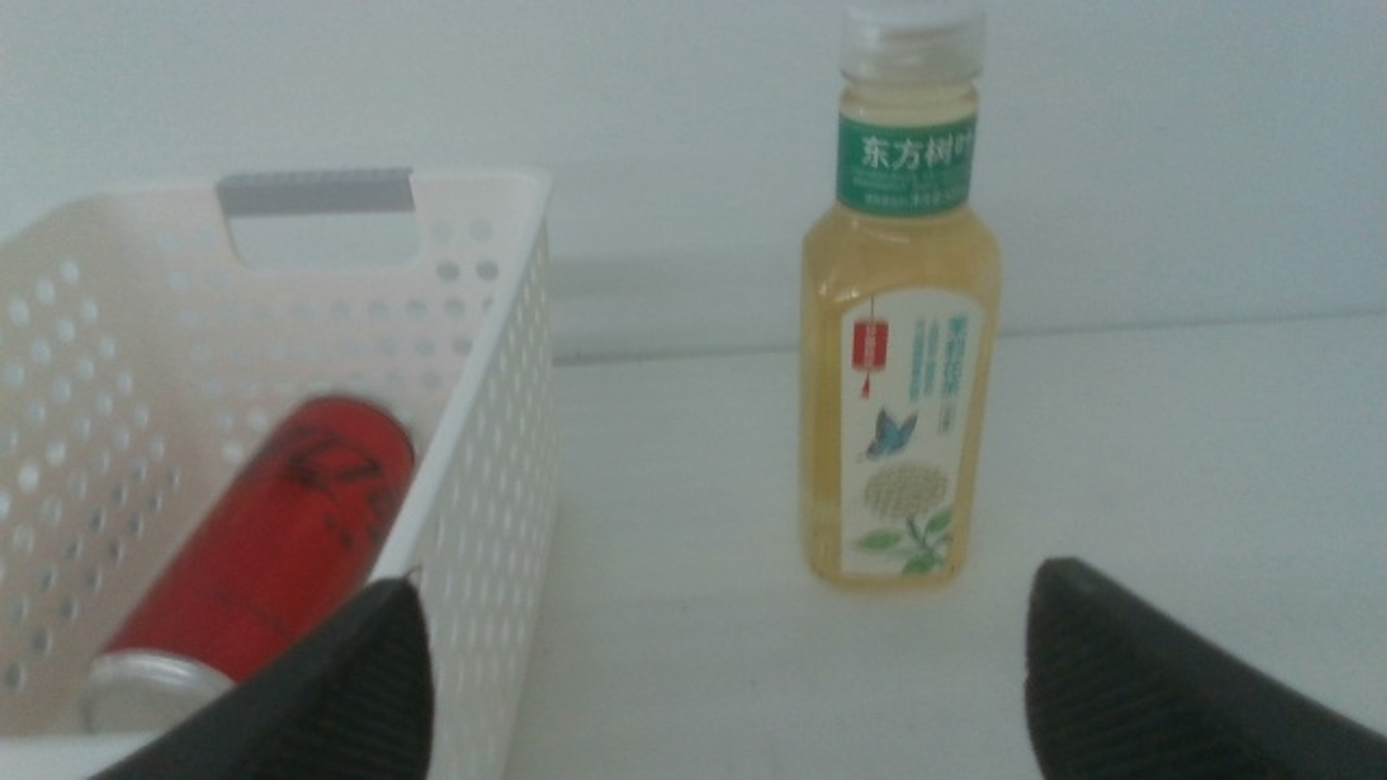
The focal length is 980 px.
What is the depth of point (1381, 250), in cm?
50.3
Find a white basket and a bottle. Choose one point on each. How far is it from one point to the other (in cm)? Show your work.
White basket: at (170, 345), depth ~ 39.6 cm
Bottle: at (902, 261), depth ~ 29.2 cm
Offset across the image ~ 27.3 cm
Depth offset = 39.6 - 29.2 = 10.4 cm
Distance = sqrt(offset across the image**2 + depth offset**2) = sqrt(27.3**2 + 10.4**2) = 29.2 cm
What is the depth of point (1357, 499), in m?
0.408
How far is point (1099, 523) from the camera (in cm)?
40.0
